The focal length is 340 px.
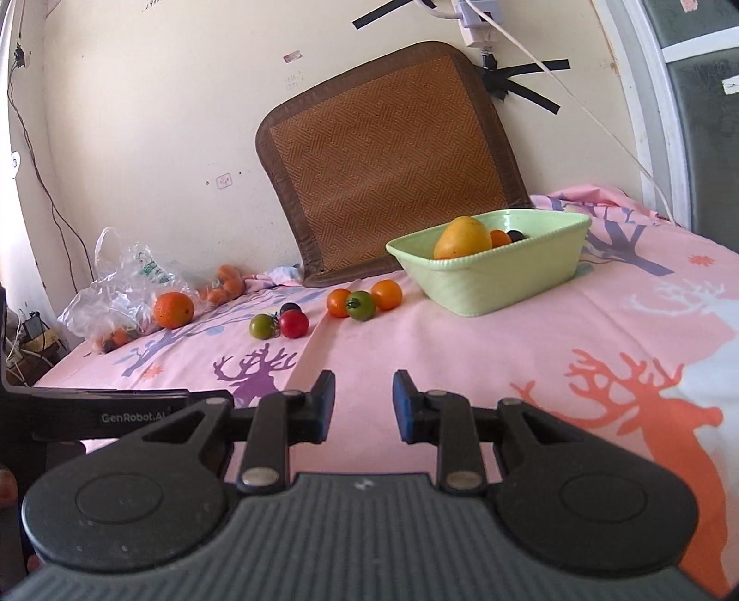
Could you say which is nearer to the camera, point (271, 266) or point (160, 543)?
point (160, 543)

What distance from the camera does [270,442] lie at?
7.1 centimetres

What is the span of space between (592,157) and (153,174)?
2.787 ft

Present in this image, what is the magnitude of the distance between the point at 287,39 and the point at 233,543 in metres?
0.657

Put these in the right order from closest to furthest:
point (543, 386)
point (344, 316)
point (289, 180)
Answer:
point (543, 386) < point (344, 316) < point (289, 180)

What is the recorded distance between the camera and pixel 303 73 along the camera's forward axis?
0.493m

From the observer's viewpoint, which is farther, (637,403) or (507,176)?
(507,176)

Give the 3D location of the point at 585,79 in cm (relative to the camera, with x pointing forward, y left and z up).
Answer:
(40.2, -37.9, 36.5)

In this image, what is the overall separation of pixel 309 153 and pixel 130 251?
1.305ft

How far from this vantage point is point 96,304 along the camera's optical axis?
53.7 centimetres

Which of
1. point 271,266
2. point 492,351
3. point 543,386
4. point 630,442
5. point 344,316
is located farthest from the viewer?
point 271,266

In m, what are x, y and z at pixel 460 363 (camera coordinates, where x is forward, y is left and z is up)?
(0.216, -0.065, -0.043)

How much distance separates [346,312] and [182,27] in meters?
0.679

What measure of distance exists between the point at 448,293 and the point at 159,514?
0.823ft

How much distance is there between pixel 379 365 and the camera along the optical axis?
9.60 inches

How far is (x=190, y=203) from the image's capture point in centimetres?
62.0

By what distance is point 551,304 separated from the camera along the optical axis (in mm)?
244

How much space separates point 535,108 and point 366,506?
593mm

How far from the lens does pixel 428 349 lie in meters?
0.243

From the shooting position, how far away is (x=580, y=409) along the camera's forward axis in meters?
0.143

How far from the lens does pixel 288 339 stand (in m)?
0.337

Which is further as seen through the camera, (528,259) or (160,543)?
(528,259)

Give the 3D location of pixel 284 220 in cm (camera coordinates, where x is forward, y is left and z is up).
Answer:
(60.1, 13.7, 13.6)
